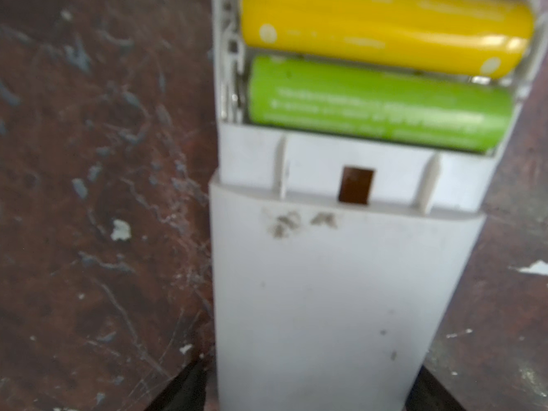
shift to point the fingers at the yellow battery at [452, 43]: 0.023 m to the right, then 0.091 m up
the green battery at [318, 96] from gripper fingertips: 0.085 m
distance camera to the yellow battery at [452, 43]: 0.042 m
